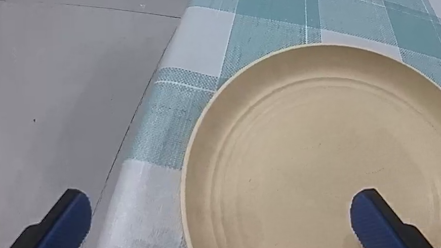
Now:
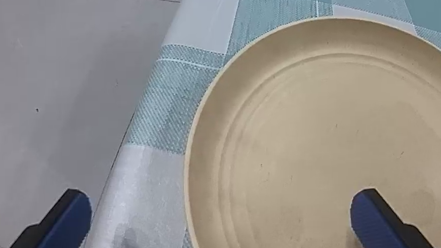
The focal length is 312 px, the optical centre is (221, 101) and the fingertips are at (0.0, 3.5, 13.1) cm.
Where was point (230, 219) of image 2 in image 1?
[223, 227]
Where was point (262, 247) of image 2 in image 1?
out of view
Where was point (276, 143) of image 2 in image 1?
[265, 159]
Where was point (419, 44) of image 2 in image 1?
[403, 69]
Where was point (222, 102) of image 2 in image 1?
[216, 122]
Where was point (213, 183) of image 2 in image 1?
[207, 196]
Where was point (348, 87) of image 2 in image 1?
[333, 108]
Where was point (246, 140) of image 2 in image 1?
[237, 157]
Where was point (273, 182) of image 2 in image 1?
[262, 195]
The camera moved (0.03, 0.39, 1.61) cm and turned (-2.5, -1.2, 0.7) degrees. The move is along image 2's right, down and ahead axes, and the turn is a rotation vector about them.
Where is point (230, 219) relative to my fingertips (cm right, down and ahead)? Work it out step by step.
Match in image 1: (223, 227)
Lens distortion: small
Without the rotation = (223, 227) rotated by (2.5, 1.2, -0.7) degrees = (231, 211)
Shift in y = 211 - 219 = -8 px, too small to triangulate
Depth ≈ 13.1 cm
Right of the camera ≈ 0.4 cm
Down from the camera ≈ 5.2 cm
Offset = (right, down, depth) - fingertips = (0.4, 5.2, 13.1) - (0.0, 3.5, 13.1) = (0.4, 1.7, 0.0) cm
Between the fingers? maybe
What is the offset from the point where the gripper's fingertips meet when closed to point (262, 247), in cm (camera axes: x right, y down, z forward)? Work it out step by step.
Match in image 1: out of view, so can't triangulate
Depth ≈ 12.6 cm
Right of the camera ≈ 1.8 cm
Down from the camera ≈ 6.5 cm
Offset = (right, down, depth) - fingertips = (1.8, 6.5, 12.6) - (0.0, 3.5, 13.1) = (1.8, 3.0, -0.5) cm
Between the fingers? no
